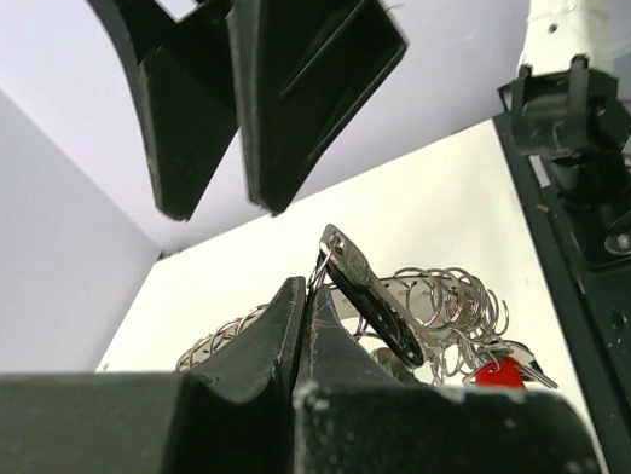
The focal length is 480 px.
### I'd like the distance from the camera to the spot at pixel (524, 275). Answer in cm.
approximately 46.1 centimetres

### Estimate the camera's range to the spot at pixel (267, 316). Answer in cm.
approximately 11.1 centimetres

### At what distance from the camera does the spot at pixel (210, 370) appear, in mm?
approximately 80 millimetres

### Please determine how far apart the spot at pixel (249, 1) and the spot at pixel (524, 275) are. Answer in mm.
approximately 402 millimetres

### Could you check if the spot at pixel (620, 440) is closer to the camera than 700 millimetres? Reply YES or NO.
YES

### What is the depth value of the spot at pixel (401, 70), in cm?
approximately 72.6 centimetres

